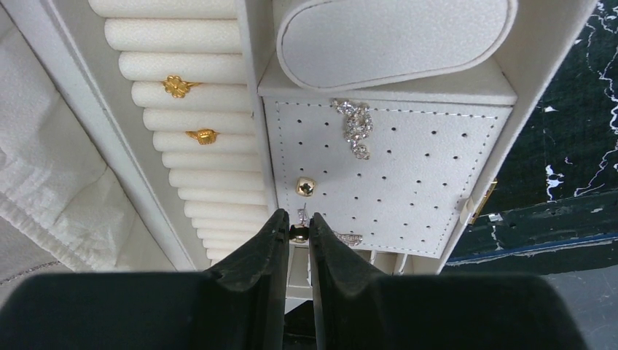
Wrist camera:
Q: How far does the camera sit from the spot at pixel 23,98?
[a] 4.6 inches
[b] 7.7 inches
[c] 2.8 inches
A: a
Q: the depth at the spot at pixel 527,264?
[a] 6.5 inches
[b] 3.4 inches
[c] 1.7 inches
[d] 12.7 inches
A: d
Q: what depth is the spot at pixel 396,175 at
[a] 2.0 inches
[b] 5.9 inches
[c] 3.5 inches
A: b
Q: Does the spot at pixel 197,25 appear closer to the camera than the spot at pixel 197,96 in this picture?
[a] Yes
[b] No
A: a
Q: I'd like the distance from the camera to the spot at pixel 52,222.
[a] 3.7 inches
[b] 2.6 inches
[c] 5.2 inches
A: c
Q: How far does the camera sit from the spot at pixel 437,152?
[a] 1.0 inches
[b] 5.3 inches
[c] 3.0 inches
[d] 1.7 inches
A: b
